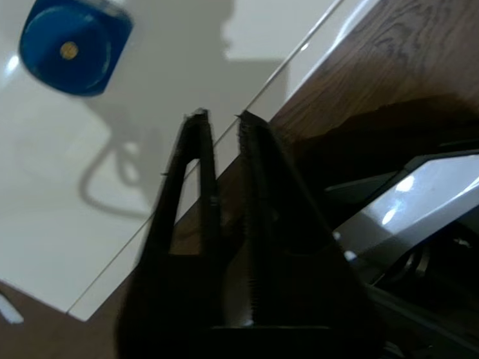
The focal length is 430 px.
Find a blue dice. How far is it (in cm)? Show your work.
Location: (78, 26)
Edge pixels: (27, 19), (117, 59)
Span in the image = √((117 − 27)² + (59 − 19)²) = 98 px
True span ≈ 5.0 cm
Depth = focal length × true span ÷ span in the image = 430 × 5.0 ÷ 98 = 21.9 cm
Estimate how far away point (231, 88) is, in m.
0.289
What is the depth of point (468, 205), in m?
0.536
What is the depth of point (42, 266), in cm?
34.5
